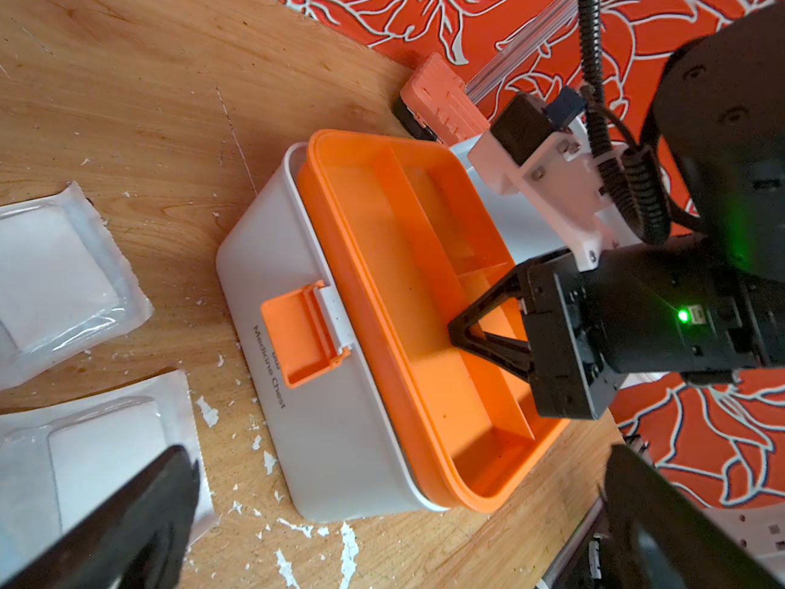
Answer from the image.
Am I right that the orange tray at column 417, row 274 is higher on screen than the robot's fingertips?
Yes.

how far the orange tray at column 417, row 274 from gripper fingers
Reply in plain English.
The gap from the gripper tips to the orange tray at column 417, row 274 is around 21.3 centimetres.

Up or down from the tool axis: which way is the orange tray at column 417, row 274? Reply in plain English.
To aim directly at the orange tray at column 417, row 274, the end effector must shift, in its own frame, down.

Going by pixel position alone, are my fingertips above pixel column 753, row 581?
Yes.

